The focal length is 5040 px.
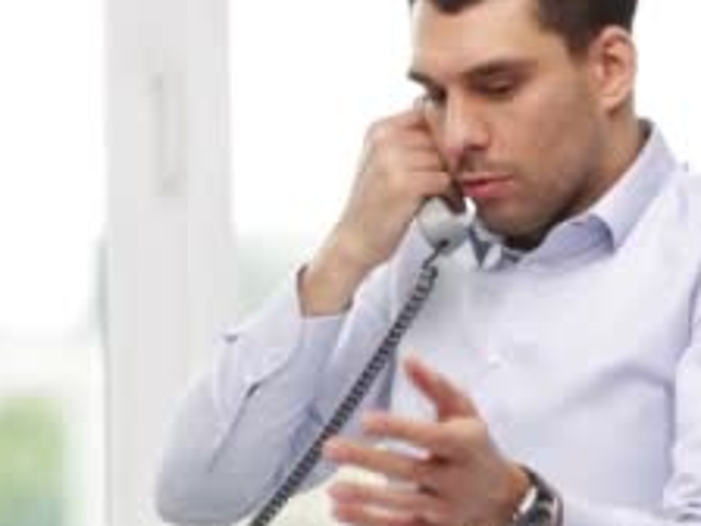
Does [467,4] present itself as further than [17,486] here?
No

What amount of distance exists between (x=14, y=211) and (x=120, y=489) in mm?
362

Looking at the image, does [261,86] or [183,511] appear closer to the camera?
[183,511]

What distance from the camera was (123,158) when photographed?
6.10 meters

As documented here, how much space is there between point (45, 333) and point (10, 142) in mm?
236

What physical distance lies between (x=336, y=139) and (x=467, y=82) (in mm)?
1502

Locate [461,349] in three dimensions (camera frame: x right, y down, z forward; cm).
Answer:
(11, 8, 484)

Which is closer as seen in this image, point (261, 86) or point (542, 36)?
point (542, 36)

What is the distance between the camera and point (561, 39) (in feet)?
15.6

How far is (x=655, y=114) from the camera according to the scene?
633 cm

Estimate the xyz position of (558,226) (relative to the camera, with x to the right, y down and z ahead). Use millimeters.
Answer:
(197, -34, 4776)

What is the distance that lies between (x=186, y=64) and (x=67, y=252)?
27 cm

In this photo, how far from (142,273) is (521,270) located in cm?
134

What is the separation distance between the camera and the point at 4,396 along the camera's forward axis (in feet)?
20.2

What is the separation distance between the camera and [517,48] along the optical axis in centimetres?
472

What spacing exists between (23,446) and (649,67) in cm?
92

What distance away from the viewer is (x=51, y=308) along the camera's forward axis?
20.2 ft

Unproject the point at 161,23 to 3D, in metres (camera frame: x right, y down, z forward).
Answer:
(-0.23, -0.29, 6.11)

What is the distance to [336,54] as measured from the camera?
6.22 metres

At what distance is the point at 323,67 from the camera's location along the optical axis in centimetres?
621

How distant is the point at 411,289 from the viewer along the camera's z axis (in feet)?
16.0
